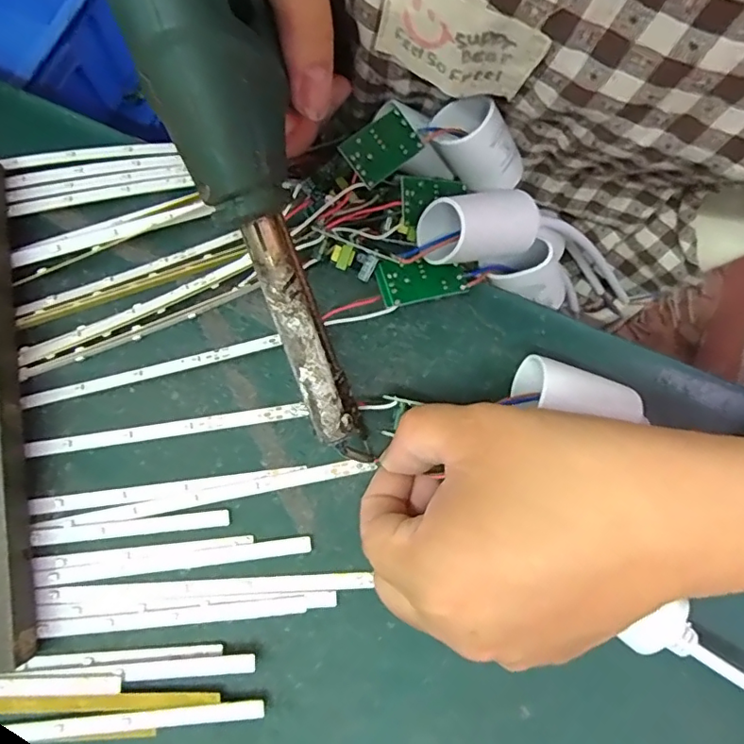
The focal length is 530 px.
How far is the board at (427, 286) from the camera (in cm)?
22.8
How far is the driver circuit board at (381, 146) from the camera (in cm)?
21.5
